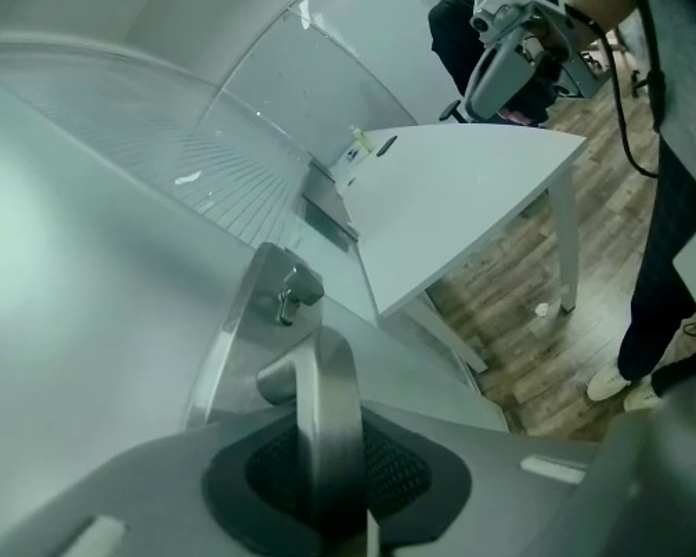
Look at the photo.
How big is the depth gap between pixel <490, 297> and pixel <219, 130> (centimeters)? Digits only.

35.7

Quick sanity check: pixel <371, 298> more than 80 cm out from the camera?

no

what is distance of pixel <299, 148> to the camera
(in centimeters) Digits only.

174.9

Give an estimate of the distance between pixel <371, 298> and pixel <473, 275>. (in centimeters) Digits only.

84.8

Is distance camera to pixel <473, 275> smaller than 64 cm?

no

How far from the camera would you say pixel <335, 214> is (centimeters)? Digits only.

65.0

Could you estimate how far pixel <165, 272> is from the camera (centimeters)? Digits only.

16.2

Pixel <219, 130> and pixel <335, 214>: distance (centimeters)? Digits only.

51.6

